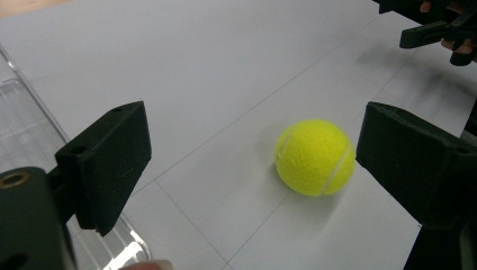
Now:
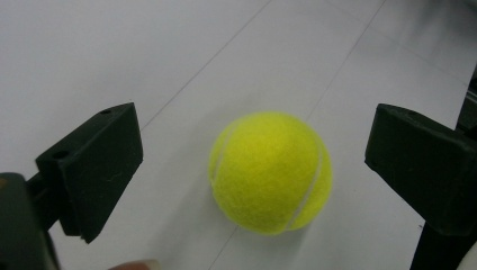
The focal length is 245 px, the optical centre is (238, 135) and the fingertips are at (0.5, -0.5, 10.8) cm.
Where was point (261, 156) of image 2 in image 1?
[309, 143]
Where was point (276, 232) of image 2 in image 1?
[315, 194]
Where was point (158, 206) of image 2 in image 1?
[229, 180]
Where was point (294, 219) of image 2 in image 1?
[327, 186]
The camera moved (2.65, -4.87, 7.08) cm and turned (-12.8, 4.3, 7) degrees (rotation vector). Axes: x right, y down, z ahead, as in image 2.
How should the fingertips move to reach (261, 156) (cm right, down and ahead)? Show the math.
In image 1: (309, 143)
Lens distortion: small
Without the rotation = (309, 143) rotated by (12.8, -4.3, -7) degrees = (288, 80)
Parallax in y = 80 − 156 = -76 px
Pixels from centre = 80 − 135 = -55 px
Depth = (focal length × move down − pixels from centre × move ahead) ÷ parallax = (245 × (-4.87) − (-55) × 7.08) ÷ (-76) = (-1193.15 − (-389.4)) ÷ (-76) = -803.75 ÷ (-76) = 10.6 cm
Right of the camera = (x − centre x) × depth ÷ focal length = (261 − 238) × 10.6 ÷ 245 = 1.0 cm
Down from the camera = (y − centre y) × depth ÷ focal length = (156 − 135) × 10.6 ÷ 245 = 0.9 cm
From the fingertips = (right, down, depth) − fingertips = (1.0, 0.9, 10.6) − (0.5, -0.5, 10.8) = (0.5, 1.4, -0.2) cm
Between the fingers? maybe
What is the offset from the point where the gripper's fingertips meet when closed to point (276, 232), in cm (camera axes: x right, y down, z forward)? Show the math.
In image 1: (315, 194)
Lens distortion: small
Without the rotation = (315, 194) rotated by (12.8, -4.3, -7) degrees = (297, 129)
Parallax in y = 129 − 232 = -103 px
Pixels from centre = 129 − 135 = -6 px
Depth = (focal length × move down − pixels from centre × move ahead) ÷ parallax = (245 × (-4.87) − (-6) × 7.08) ÷ (-103) = (-1193.15 − (-42.48)) ÷ (-103) = -1150.67 ÷ (-103) = 11.2 cm
Right of the camera = (x − centre x) × depth ÷ focal length = (276 − 238) × 11.2 ÷ 245 = 1.7 cm
Down from the camera = (y − centre y) × depth ÷ focal length = (232 − 135) × 11.2 ÷ 245 = 4.4 cm
From the fingertips = (right, down, depth) − fingertips = (1.7, 4.4, 11.2) − (0.5, -0.5, 10.8) = (1.2, 4.9, 0.4) cm
Between the fingers? no
